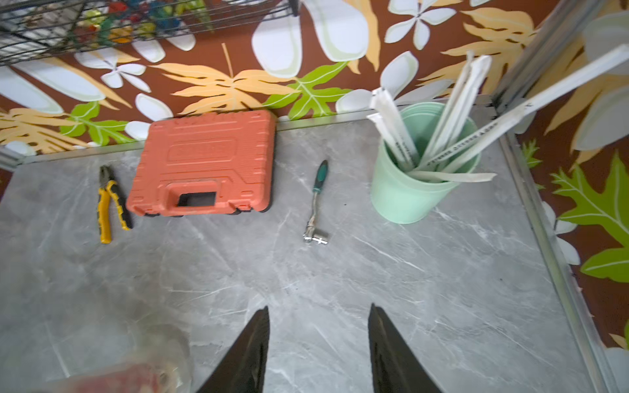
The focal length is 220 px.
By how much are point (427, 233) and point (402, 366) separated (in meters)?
0.35

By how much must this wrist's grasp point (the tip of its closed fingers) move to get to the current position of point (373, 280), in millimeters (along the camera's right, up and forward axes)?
(97, -76, 261)

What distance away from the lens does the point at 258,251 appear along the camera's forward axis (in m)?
0.40

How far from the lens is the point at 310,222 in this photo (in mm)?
381

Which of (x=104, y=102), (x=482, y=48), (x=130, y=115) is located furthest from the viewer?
(x=130, y=115)

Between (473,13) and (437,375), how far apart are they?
0.49 metres

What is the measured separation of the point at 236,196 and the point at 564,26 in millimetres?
549

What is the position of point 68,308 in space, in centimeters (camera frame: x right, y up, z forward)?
(-45.9, -19.7, 41.3)

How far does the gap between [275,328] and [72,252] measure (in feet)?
1.49

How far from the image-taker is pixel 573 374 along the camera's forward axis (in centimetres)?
28.5

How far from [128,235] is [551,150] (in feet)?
2.63

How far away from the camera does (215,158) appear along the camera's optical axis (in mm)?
410

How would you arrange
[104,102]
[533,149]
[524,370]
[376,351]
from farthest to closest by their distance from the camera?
[104,102]
[533,149]
[524,370]
[376,351]

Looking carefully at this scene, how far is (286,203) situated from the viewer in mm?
422

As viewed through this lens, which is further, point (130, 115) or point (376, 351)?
point (130, 115)

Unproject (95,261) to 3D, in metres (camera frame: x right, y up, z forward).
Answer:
(-0.433, -0.122, 0.438)

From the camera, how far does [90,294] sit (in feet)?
1.37

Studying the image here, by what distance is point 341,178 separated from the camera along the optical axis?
42.3cm

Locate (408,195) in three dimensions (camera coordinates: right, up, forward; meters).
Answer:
(0.118, 0.001, 0.273)

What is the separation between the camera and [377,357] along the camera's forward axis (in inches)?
2.71

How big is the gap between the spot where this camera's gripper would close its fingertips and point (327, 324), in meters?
0.28

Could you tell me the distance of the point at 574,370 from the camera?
286 millimetres

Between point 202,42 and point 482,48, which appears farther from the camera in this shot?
point 482,48

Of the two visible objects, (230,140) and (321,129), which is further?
(321,129)

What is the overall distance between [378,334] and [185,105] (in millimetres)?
532

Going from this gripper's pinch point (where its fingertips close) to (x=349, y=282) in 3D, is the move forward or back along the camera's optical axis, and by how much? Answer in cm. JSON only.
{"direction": "forward", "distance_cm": 26.5}

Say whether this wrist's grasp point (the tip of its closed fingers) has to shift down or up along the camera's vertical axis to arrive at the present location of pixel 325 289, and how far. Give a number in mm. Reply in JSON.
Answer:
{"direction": "down", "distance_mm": 92}
